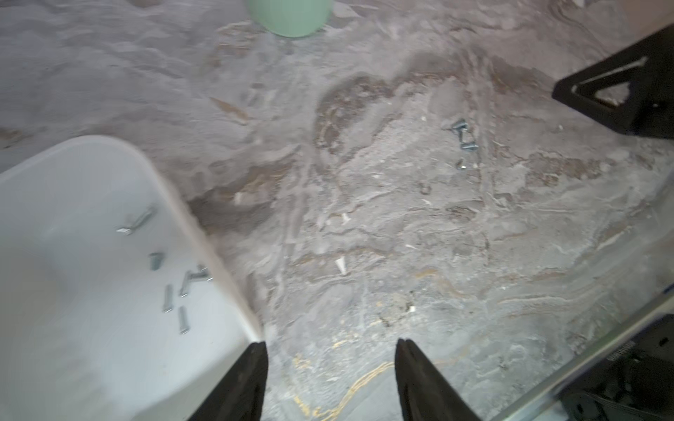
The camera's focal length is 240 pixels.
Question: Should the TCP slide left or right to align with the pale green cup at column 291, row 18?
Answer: left

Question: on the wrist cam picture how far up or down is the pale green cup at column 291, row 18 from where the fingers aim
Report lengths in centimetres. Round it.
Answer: 15 centimetres up

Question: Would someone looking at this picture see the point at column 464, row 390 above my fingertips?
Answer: no

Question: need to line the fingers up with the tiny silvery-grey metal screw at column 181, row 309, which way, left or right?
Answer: left

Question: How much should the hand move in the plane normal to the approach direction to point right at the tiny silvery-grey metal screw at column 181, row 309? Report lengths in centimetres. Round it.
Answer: 15 centimetres left; 9 centimetres down

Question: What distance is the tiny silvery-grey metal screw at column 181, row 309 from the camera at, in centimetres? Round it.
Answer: around 23 centimetres

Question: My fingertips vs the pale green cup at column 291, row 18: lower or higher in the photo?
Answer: lower

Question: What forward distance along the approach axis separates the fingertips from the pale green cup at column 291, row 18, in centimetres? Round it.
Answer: around 25 centimetres

